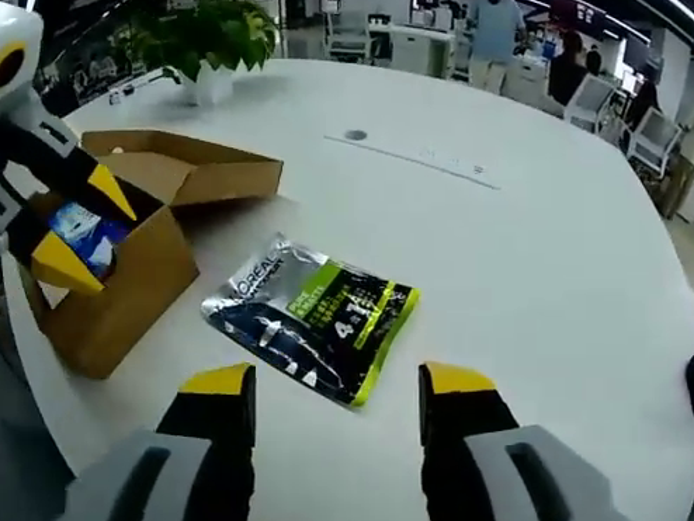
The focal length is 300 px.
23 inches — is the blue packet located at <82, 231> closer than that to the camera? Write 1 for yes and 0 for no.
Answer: 1
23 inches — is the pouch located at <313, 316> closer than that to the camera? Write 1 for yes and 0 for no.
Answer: 1
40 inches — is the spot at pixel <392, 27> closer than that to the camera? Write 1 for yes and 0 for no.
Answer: 0
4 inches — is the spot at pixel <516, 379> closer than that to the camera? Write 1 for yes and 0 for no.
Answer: 0
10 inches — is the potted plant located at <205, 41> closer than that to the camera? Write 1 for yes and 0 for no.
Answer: 0
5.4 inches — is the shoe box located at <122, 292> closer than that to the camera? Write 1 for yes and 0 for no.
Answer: 0
